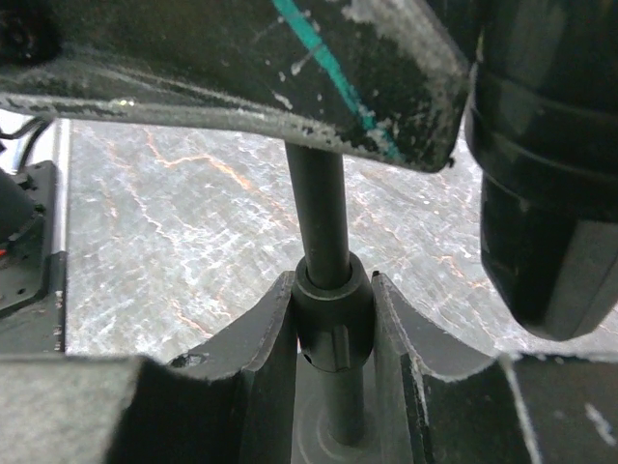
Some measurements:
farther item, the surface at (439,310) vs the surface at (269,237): surface at (269,237)
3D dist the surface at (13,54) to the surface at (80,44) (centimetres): 1.2
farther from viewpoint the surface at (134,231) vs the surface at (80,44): surface at (134,231)
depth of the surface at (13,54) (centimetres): 7.3
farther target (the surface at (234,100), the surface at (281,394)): surface at (281,394)
